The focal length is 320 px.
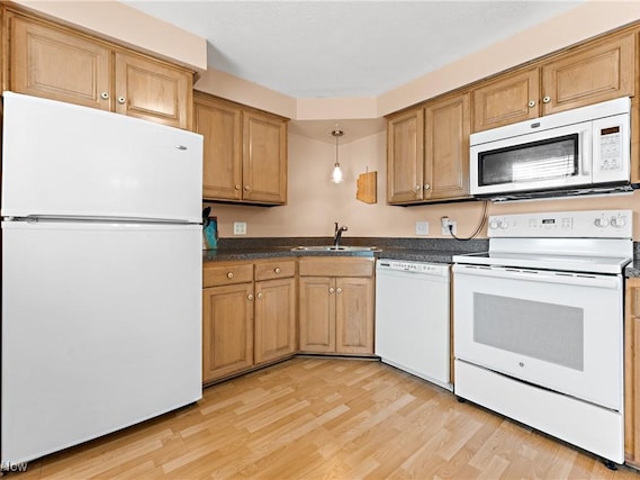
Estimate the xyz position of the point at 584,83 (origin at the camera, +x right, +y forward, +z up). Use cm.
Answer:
(143, 171, 84)

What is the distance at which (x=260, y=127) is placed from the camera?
2669mm

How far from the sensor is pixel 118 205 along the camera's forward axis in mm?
1576

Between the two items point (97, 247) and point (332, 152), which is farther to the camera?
point (332, 152)

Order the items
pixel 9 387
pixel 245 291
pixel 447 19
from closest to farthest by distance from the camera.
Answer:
1. pixel 9 387
2. pixel 447 19
3. pixel 245 291

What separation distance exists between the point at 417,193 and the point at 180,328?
1.91 meters

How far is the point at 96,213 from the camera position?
4.96ft

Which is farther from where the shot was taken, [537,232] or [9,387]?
[537,232]

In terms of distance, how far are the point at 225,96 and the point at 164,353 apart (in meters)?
1.83

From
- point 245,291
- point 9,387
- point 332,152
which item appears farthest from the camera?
point 332,152

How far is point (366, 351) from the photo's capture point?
2551 millimetres

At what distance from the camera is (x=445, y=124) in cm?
234

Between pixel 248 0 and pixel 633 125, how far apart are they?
2.04 m

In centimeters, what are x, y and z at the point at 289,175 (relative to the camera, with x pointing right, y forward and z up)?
(-30, 326, 65)

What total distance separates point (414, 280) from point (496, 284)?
0.55 meters

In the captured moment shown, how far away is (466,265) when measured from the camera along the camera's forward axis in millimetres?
1930

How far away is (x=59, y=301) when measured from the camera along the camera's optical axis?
4.68 ft

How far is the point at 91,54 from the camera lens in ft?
5.46

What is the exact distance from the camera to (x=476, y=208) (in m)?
2.45

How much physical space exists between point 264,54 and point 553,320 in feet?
7.66

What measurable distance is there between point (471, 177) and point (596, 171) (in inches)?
25.7

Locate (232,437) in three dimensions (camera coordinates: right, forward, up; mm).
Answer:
(-442, 1632, -1000)

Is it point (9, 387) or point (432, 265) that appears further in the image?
point (432, 265)
